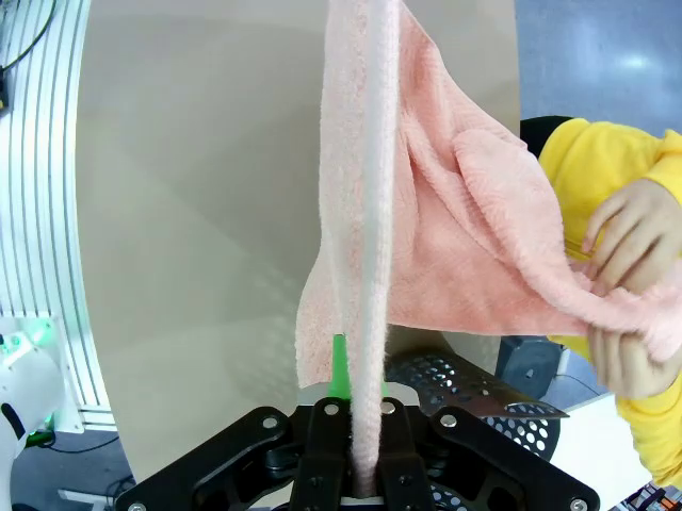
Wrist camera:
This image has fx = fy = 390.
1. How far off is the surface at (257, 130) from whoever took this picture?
0.427 m
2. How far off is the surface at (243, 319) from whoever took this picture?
0.473 m
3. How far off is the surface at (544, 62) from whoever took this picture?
1.414 m
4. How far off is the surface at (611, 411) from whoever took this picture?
0.735 m
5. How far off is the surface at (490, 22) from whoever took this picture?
0.460 m
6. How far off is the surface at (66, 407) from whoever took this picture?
0.559 m
